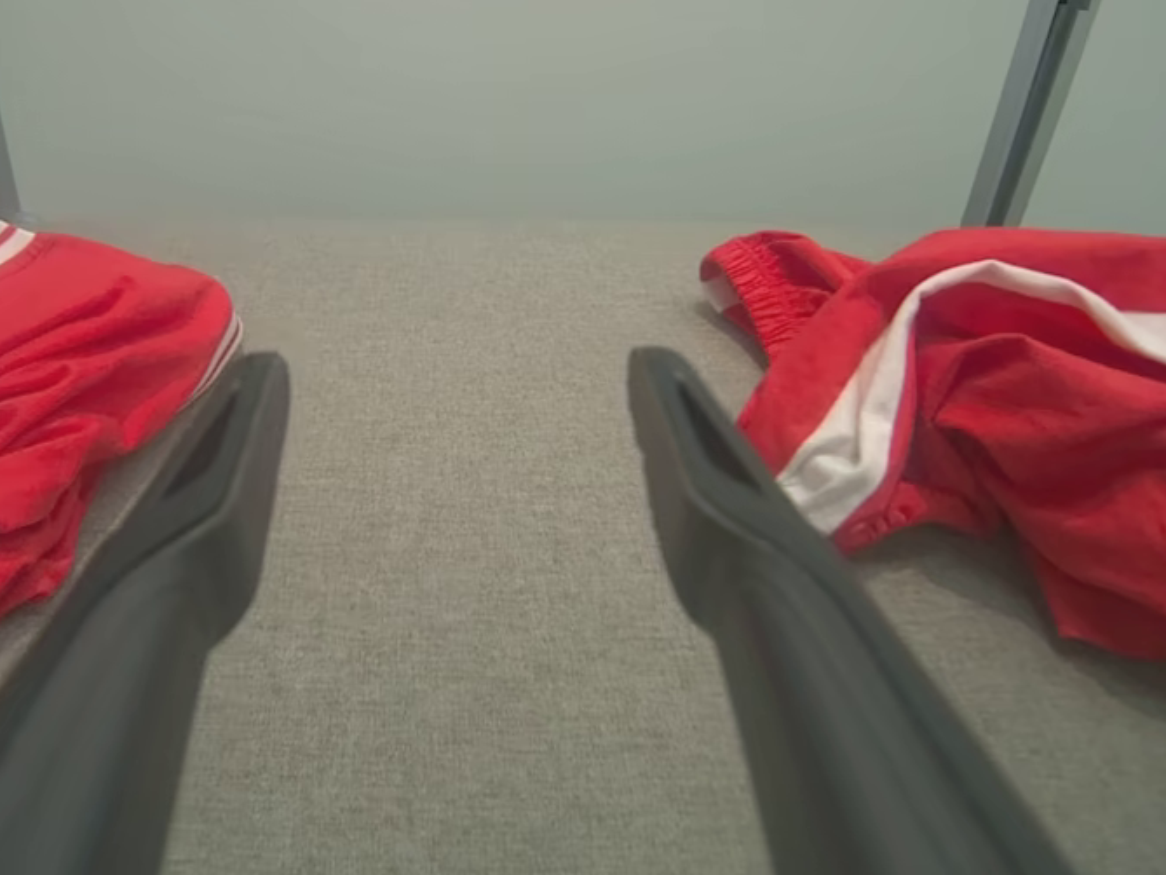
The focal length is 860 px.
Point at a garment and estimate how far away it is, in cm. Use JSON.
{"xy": [1065, 386], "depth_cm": 23.0}
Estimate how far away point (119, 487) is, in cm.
29.3
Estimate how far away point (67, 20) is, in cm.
76.4
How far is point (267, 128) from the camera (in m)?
0.813
